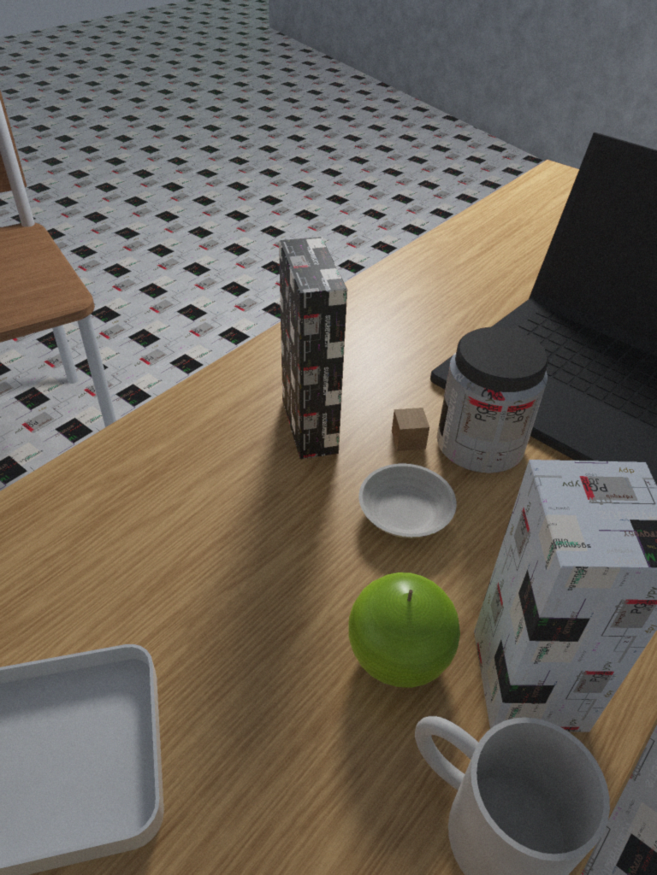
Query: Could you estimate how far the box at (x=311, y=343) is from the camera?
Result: Around 554 mm.
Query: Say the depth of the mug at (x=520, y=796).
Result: Around 428 mm.
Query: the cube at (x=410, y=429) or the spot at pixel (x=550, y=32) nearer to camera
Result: The cube at (x=410, y=429).
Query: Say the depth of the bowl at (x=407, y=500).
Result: Around 603 mm.
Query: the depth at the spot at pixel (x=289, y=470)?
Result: Around 631 mm.
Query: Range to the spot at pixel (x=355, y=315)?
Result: Around 818 mm.
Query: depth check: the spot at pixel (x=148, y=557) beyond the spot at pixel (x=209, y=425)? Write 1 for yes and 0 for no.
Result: 0
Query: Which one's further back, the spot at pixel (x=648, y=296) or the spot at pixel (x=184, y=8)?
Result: The spot at pixel (x=184, y=8).
